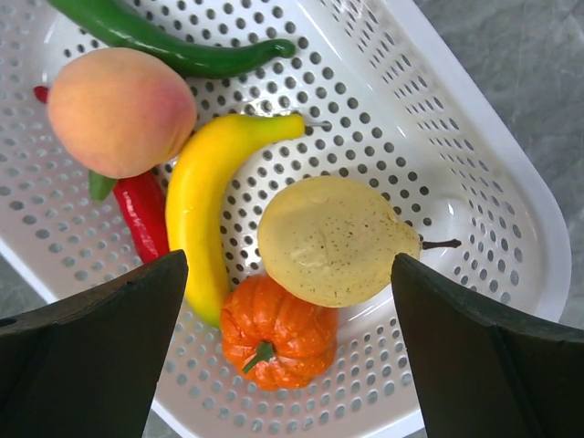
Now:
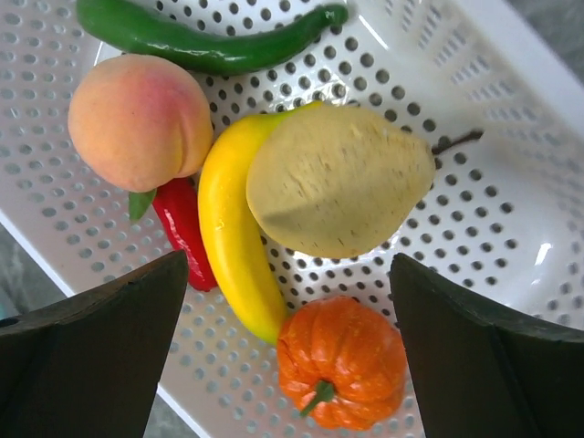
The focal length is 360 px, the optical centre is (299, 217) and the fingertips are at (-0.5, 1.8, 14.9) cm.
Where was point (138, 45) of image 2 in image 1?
[101, 29]
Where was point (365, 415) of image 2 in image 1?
[301, 371]
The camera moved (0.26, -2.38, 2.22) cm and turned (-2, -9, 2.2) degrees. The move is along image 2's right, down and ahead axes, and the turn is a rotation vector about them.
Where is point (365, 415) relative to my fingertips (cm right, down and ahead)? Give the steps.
Same point in image 1: (301, 371)
Lens distortion: small
Without the rotation = (301, 371) rotated by (2, 9, -2.2) degrees = (363, 357)
Shift in y = 357 - 415 = -58 px
Pixels from centre = 357 - 217 = 140 px
Depth = (focal length * move down - pixels from centre * move ahead) / shift = (360 * (-2.38) - 140 * 2.22) / (-58) = (-856.8 - 310.8) / (-58) = -1167.6 / (-58) = 20.1 cm
Right of the camera: about 3.8 cm
Down from the camera: about 11.2 cm
From the fingertips = (right, down, depth) - fingertips = (3.8, 11.2, 20.1) - (-0.5, 1.8, 14.9) = (4.3, 9.4, 5.2) cm
Would closing now pinch that exact spot? no
